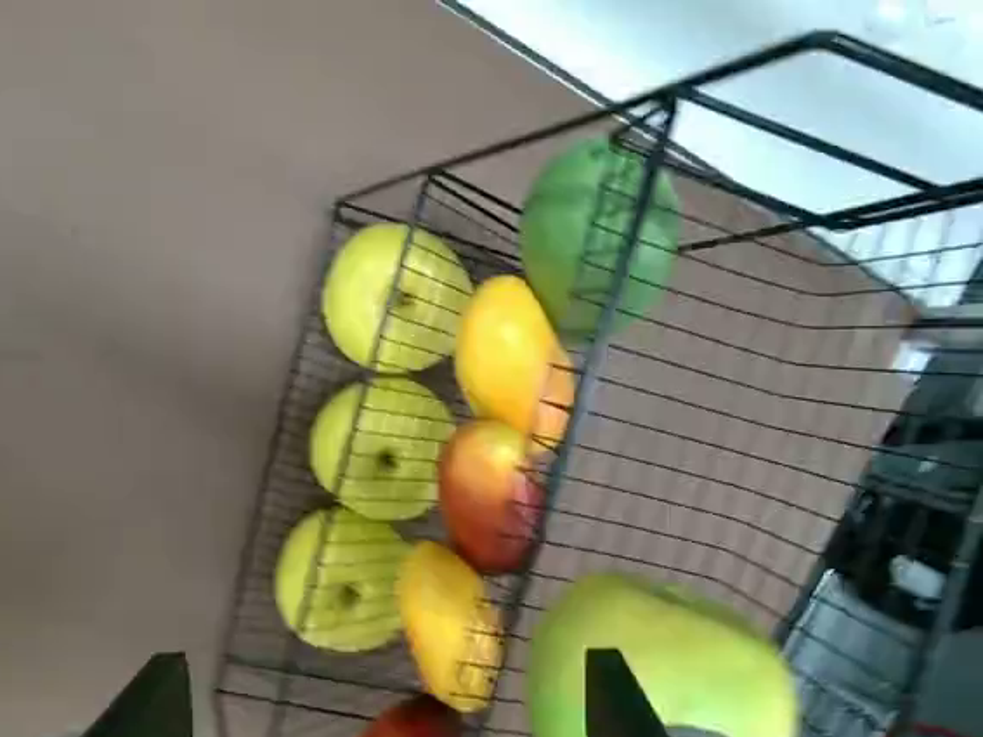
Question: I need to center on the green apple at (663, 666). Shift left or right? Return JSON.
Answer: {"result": "right"}

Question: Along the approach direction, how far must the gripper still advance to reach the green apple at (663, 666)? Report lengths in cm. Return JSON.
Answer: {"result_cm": 4.7}

